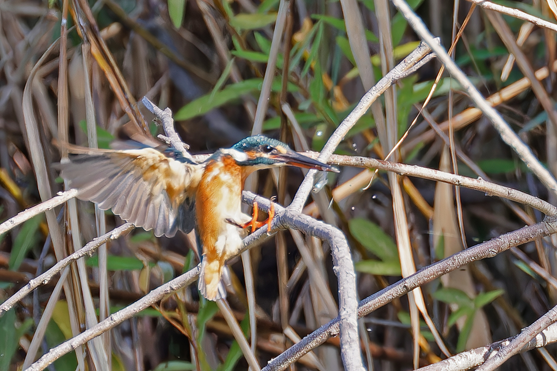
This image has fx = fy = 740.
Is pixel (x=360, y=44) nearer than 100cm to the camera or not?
Yep.
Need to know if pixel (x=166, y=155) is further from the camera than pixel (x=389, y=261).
Nope.
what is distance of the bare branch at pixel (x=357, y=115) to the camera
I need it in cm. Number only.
39.6
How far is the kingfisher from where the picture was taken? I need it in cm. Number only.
43.9
